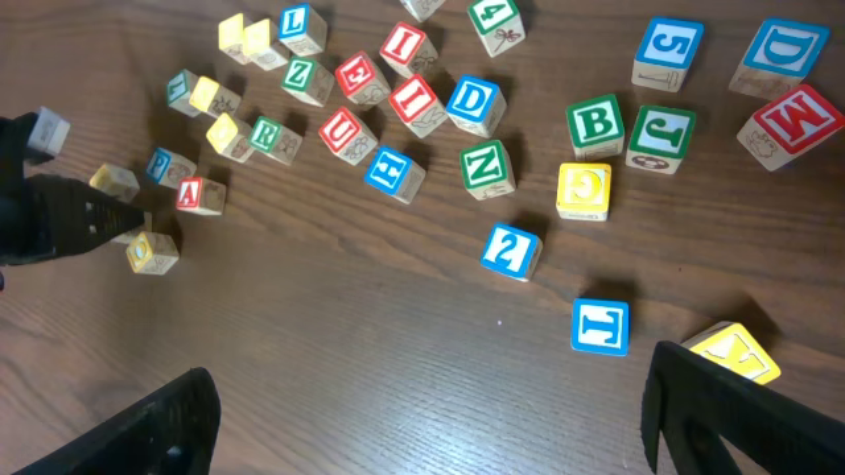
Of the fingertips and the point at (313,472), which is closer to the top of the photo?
the fingertips
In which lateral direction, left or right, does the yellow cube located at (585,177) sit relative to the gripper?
right
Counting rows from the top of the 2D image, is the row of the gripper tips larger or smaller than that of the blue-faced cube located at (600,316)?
larger
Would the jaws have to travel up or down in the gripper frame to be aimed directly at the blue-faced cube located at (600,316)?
down
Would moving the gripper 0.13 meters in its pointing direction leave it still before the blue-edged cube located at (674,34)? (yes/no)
yes
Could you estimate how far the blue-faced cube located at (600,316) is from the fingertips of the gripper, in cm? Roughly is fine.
19 centimeters
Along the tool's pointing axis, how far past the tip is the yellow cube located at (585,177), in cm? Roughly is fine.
18 centimeters
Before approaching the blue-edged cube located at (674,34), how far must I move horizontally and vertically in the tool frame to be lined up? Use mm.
153 millimeters right, then 75 millimeters up
